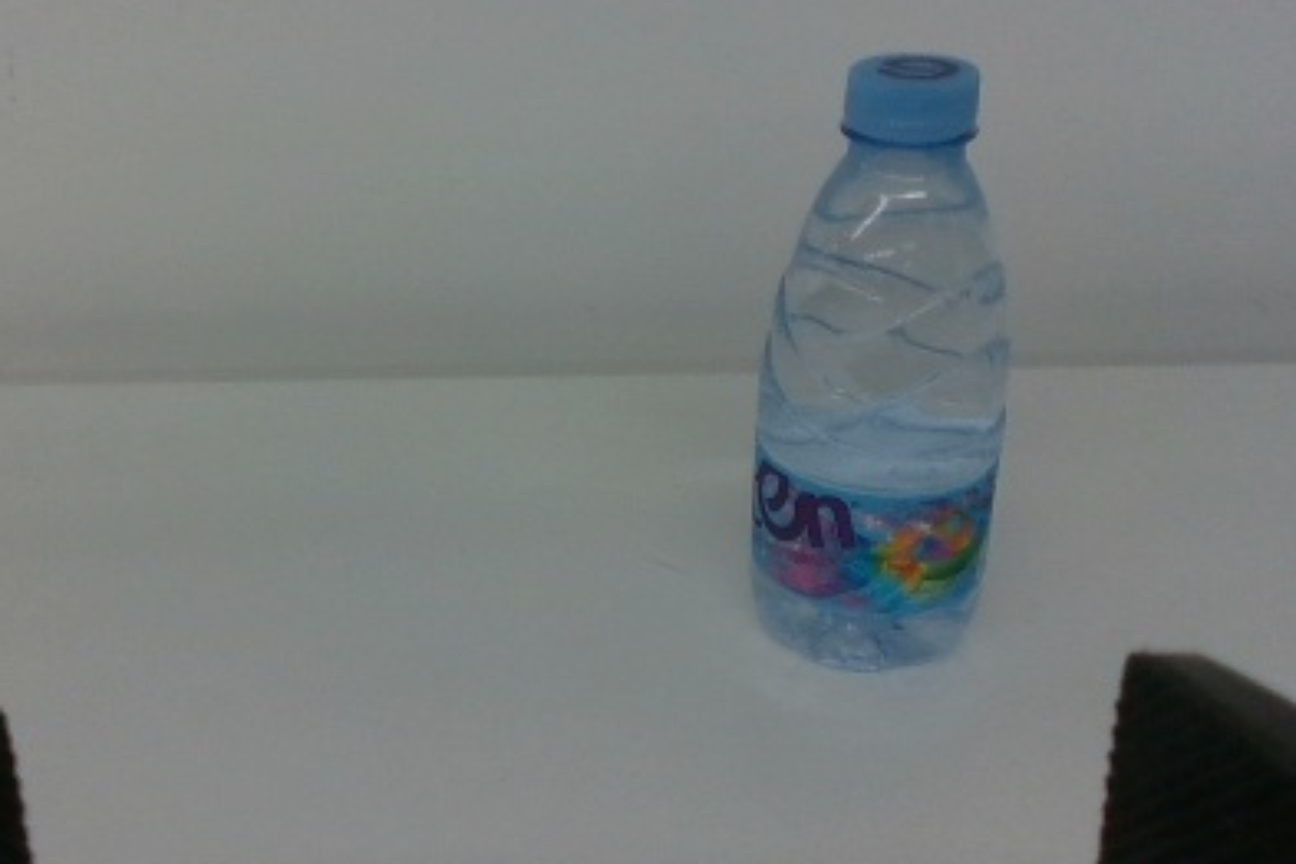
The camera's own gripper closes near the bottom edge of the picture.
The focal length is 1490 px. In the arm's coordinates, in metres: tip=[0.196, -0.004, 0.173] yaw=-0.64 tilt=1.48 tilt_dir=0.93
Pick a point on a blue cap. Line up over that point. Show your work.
Blue cap: at (915, 90)
Spot straight below the gripper: below the image
Offset right in the image ≈ 0.090 m
Offset up in the image ≈ 0.266 m
Image right, in the arm's axes = (cos(yaw), sin(yaw)) = (cos(-0.64), sin(-0.64)) = (0.802, -0.597)
Image up, in the arm's axes = (-sin(yaw), cos(yaw)) = (0.597, 0.802)
Move = offset right × image right + offset up × image up = 0.090 × (0.802, -0.597) + 0.266 × (0.597, 0.802) = (0.231, 0.160) m
New position = tip + move = (0.196, -0.004) + (0.231, 0.160) = (0.427, 0.156) m
Length of the move = √(0.231² + 0.160²) = 0.281 m
Lined up before the move (within 0.02 m)? 0.281 ≥ 0.02, so no
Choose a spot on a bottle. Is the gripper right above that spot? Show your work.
Bottle: at (885, 347)
Spot straight below the gripper: below the image
Offset right in the image ≈ 0.086 m
Offset up in the image ≈ 0.253 m
Image right, in the arm's axes = (cos(yaw), sin(yaw)) = (cos(-0.64), sin(-0.64)) = (0.802, -0.597)
Image up, in the arm's axes = (-sin(yaw), cos(yaw)) = (0.597, 0.802)
Move = offset right × image right + offset up × image up = 0.086 × (0.802, -0.597) + 0.253 × (0.597, 0.802) = (0.220, 0.152) m
New position = tip + move = (0.196, -0.004) + (0.220, 0.152) = (0.416, 0.148) m
Length of the move = √(0.220² + 0.152²) = 0.267 m
Lined up (within 0.02 m)? 0.267 ≥ 0.02, so no
